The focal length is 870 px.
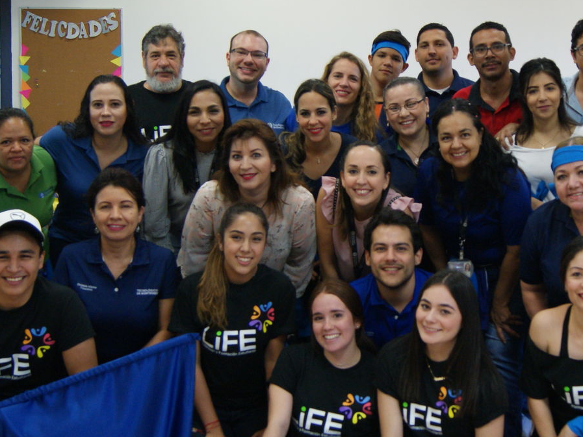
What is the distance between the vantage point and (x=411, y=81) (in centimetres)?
349

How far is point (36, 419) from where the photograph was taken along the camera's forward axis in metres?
2.76

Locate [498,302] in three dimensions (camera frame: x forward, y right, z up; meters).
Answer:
(3.27, 0.79, -0.32)

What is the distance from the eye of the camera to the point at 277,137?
3.69m

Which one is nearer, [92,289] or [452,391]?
[452,391]

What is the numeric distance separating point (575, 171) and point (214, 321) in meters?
1.34

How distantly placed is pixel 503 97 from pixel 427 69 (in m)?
0.54

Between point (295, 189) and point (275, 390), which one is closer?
point (275, 390)

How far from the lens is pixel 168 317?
10.7 ft

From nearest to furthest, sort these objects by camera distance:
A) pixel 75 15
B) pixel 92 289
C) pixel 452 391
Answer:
pixel 452 391
pixel 92 289
pixel 75 15

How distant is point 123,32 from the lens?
24.1 feet

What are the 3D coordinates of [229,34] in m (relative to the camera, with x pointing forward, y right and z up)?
(7.28, -0.49, 1.51)

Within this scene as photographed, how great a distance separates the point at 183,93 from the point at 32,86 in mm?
3942

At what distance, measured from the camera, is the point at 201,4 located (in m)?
7.26

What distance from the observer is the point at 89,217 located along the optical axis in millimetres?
3817

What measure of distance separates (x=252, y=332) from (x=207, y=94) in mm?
1093

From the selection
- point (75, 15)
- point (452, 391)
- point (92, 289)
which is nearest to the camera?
point (452, 391)

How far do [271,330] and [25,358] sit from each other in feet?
2.63

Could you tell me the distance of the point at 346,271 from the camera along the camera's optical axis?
11.1ft

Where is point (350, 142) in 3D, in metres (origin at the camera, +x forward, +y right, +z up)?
(3.74, 0.26, 0.33)

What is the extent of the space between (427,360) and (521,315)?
670mm

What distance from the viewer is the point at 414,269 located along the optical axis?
3109mm

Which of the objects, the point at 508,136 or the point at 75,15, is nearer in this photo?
the point at 508,136
